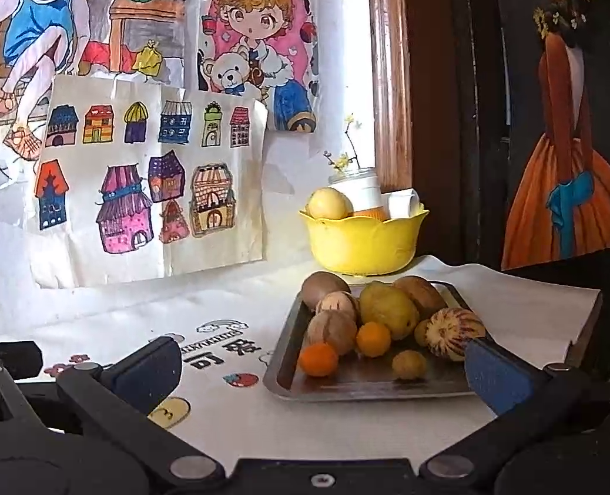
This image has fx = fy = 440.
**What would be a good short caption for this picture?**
Robot gripper facing a fruit tray

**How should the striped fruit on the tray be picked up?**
Gently around its sides, without squeezing hard

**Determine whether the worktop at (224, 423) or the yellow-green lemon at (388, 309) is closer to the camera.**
The worktop.

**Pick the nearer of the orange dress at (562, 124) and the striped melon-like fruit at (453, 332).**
That would be the striped melon-like fruit.

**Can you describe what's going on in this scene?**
A robot gripper is facing a table covered with a pale printed cloth, where a metal tray holds a mix of fruit. Behind it sits a bright yellow container with a round fruit and other items in it. Colorful drawings of little houses and cartoon figures hang on the wall, and a picture of a figure in an orange dress is on the right.

